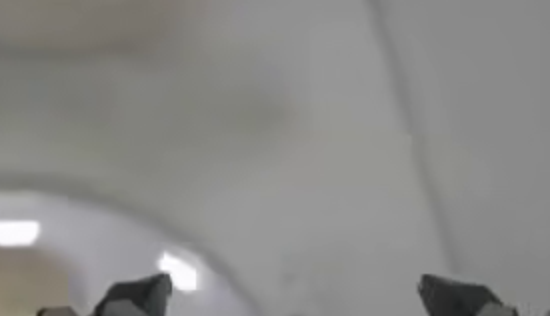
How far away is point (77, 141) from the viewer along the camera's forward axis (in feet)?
1.311

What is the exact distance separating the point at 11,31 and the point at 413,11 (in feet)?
1.124

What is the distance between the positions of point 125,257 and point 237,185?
0.099 meters

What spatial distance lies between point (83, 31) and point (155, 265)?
0.546ft

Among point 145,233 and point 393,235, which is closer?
point 145,233

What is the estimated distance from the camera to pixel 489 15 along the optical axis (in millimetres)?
510

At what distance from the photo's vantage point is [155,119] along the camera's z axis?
0.430m

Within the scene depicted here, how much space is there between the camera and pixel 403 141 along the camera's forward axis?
20.68 inches

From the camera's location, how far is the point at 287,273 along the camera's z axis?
430 millimetres

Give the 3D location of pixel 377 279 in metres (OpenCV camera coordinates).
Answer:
(0.071, 0.084, 0.463)

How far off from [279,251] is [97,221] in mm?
126

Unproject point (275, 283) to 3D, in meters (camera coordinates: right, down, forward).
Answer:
(0.000, 0.080, 0.423)

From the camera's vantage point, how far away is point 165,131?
43.0 cm

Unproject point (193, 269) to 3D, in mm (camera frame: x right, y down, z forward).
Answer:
(-48, 64, 382)

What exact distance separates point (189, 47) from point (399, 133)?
182mm

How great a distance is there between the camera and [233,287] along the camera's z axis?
39.2 cm

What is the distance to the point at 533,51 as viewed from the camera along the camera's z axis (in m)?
0.474

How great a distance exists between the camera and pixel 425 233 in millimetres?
497

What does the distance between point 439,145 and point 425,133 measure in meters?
0.015
